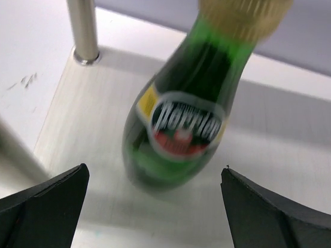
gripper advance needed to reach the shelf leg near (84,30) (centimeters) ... 14.8
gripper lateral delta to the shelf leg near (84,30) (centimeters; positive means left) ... +7.3
